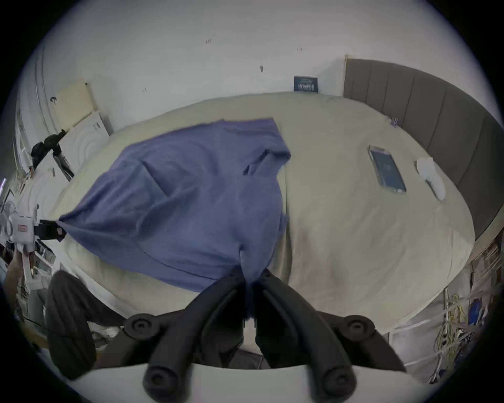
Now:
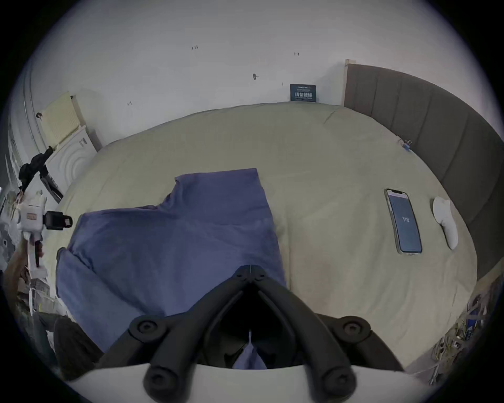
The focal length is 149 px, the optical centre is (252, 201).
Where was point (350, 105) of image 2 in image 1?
[348, 95]
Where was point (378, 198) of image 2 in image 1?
[360, 151]
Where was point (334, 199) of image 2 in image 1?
[322, 148]
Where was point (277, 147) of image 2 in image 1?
[279, 119]
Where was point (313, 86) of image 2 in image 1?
[315, 79]
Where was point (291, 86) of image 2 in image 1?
[295, 78]
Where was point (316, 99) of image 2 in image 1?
[318, 90]
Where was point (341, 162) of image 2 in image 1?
[330, 128]
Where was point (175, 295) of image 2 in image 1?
[193, 204]
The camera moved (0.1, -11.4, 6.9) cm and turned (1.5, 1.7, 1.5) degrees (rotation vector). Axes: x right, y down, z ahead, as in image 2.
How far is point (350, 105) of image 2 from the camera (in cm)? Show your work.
Match in image 1: (348, 95)
Lens distortion: too large to triangulate
Estimated depth ≈ 62.9 cm
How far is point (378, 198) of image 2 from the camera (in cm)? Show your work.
Match in image 1: (360, 151)
Lens distortion: too large to triangulate
Estimated depth ≈ 22.6 cm
